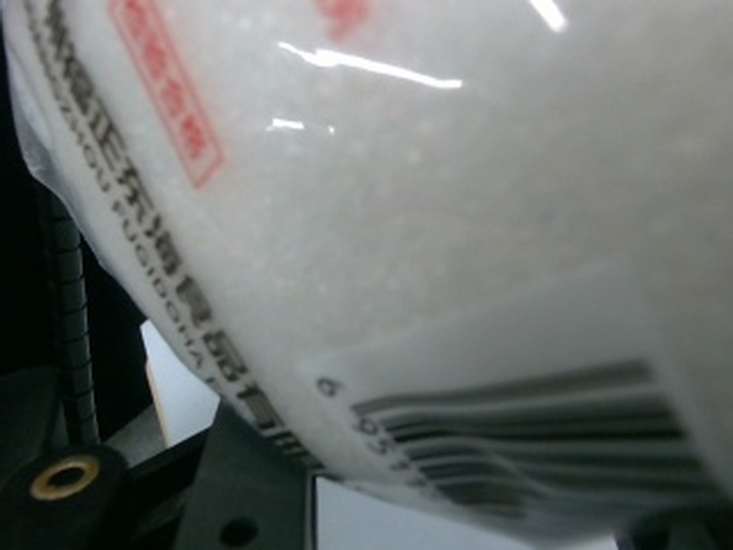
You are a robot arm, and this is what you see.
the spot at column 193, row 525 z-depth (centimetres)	5.9
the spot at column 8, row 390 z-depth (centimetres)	23.3
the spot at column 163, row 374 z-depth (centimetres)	33.1
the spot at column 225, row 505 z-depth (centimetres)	6.1
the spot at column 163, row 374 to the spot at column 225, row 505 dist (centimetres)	29.5
